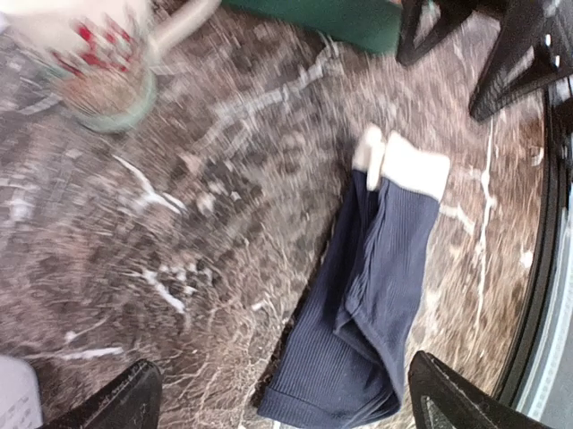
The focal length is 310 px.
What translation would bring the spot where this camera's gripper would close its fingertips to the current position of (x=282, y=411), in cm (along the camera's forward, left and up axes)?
(8.3, 0.0, -7.6)

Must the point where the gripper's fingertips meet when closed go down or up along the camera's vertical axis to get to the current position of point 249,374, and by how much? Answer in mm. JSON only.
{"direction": "down", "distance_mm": 57}

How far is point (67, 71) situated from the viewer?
136 millimetres

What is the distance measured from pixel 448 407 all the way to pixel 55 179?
10.83 inches

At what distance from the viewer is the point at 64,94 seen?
6.31 inches

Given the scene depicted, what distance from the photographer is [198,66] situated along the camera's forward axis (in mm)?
251

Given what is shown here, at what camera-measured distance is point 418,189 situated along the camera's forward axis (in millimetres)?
223

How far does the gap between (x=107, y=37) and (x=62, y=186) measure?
0.127 metres

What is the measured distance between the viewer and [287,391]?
0.599ft

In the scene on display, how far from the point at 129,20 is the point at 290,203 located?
0.554ft

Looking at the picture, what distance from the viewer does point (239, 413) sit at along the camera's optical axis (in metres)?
0.185

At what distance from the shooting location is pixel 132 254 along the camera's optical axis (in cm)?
20.0

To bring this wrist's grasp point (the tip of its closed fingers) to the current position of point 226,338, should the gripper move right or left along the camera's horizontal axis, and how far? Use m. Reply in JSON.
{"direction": "left", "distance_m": 0.038}

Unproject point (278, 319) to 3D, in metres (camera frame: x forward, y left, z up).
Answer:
(0.209, 0.000, -0.073)

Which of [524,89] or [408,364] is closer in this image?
[524,89]

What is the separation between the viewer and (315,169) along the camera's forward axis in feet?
0.805

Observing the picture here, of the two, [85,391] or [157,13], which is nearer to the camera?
[85,391]

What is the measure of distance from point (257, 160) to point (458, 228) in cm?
20.0

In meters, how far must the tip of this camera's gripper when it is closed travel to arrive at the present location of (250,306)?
0.117

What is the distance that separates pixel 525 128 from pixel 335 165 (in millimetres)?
346

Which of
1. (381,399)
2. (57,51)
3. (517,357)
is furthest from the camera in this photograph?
(517,357)

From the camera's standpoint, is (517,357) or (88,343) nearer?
(88,343)

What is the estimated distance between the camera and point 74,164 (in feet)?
0.677

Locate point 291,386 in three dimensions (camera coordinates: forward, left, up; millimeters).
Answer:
(185, -9, -115)

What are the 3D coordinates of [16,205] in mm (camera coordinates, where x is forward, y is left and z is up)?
(187, 214, 9)

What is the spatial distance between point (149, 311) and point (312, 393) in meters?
0.126

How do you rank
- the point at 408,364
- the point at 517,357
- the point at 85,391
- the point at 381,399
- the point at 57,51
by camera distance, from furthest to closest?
the point at 517,357 → the point at 408,364 → the point at 381,399 → the point at 85,391 → the point at 57,51
